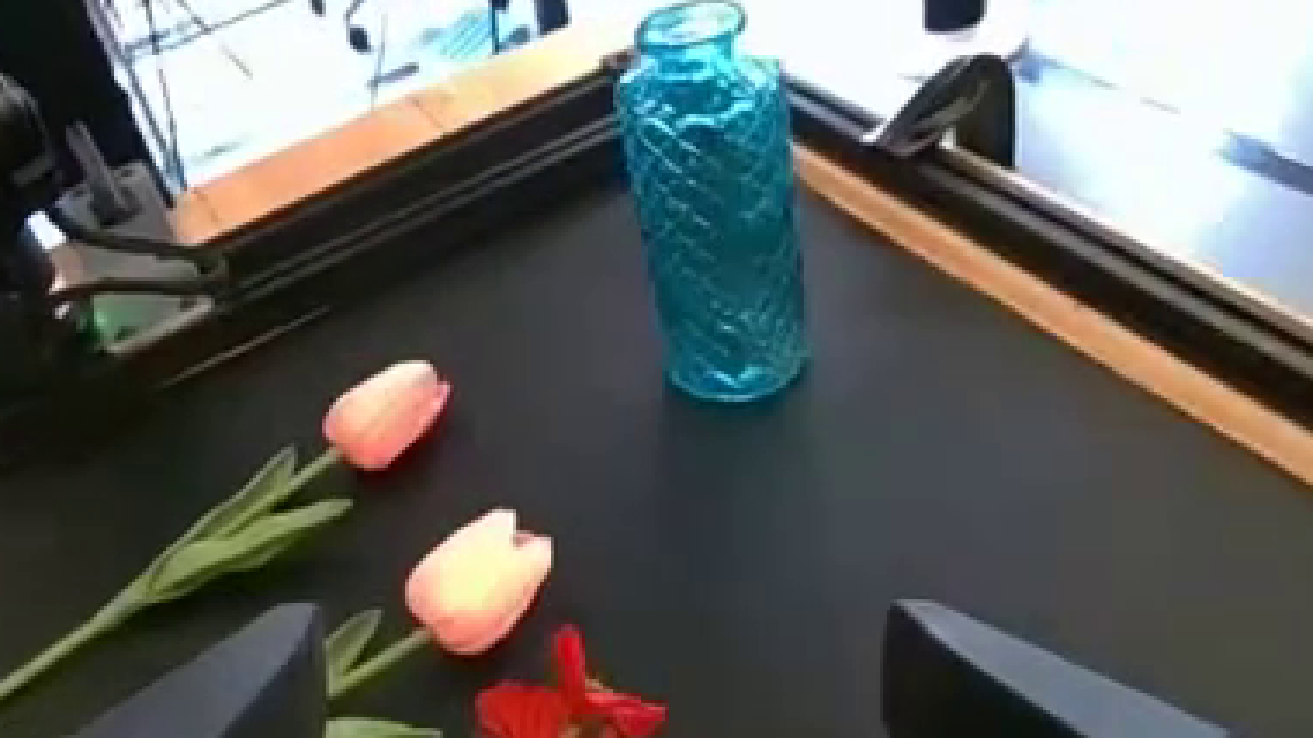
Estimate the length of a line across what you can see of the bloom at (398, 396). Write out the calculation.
True size: about 4.7 cm
Edges: (342, 453), (431, 365)
Size in pixels = sqrt((431 - 342)^2 + (453 - 365)^2) = 125 px
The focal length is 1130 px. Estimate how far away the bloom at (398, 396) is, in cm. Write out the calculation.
Distance = focal length * true size / size in pixels = 1130 * 4.7 / 125 = 42.5 cm
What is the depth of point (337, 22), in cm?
318.5
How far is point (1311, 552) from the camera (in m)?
0.310
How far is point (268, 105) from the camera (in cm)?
287.3
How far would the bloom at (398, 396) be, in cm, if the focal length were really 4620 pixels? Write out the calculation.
Distance = focal length * true size / size in pixels = 4620 * 4.7 / 125 = 173.7 cm
